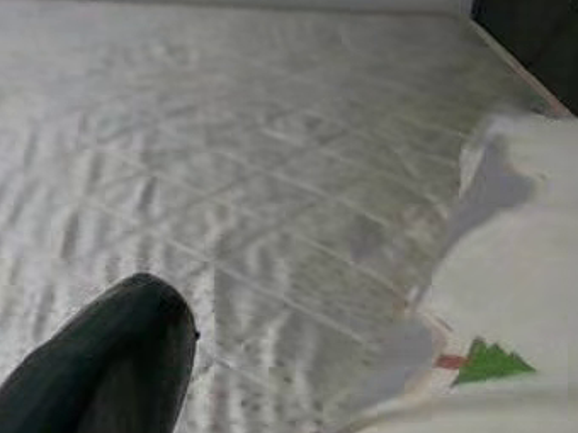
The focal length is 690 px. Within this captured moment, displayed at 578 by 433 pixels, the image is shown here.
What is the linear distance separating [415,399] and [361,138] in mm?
587

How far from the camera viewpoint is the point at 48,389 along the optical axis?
0.069 metres

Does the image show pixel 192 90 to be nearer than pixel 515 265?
No

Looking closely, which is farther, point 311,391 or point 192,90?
point 192,90

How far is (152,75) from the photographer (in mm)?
1069

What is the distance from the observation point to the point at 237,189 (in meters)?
0.805

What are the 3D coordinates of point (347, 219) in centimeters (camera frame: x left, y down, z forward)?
(-6.5, 0.5, 76.5)

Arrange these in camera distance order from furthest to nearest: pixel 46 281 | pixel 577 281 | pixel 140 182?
pixel 140 182 > pixel 46 281 > pixel 577 281

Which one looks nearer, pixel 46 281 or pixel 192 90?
pixel 46 281

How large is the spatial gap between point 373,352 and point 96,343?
0.529 metres

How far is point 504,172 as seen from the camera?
60.2cm

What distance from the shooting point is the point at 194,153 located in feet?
2.865

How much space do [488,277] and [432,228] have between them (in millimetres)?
302

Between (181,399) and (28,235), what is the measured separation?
0.652 metres

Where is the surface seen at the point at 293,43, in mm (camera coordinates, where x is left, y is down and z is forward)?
(-10, -295, 1224)

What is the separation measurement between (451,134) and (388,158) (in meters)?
0.124

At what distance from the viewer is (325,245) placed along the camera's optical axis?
2.365 ft

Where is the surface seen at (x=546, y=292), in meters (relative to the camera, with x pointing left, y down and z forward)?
(-0.164, 0.049, 0.427)

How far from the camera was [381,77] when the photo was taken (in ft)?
3.685

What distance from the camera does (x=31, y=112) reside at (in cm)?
93.9

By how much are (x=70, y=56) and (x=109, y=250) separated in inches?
20.57

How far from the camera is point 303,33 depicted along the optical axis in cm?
127.8

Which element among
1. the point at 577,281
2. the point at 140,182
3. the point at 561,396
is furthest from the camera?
the point at 140,182
